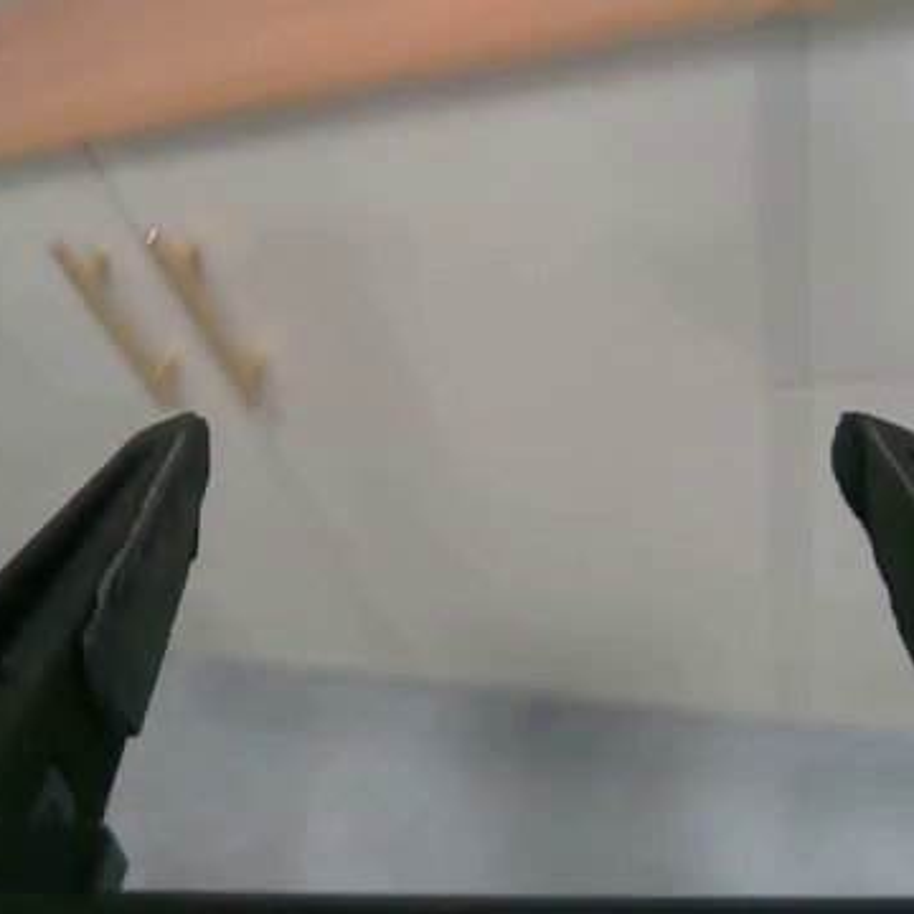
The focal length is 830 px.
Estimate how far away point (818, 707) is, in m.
0.757
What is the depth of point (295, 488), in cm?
71.7
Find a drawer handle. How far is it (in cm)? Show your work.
Location: (242, 359)
Opposite edges: (167, 237), (261, 391)
Apparent size = √((261 - 167)² + (391 - 237)²) = 180 px
Physical size ≈ 13.3 cm
Depth = focal length · physical size / apparent size = 830 · 13.3 / 180 = 61.3 cm
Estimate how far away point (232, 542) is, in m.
0.809
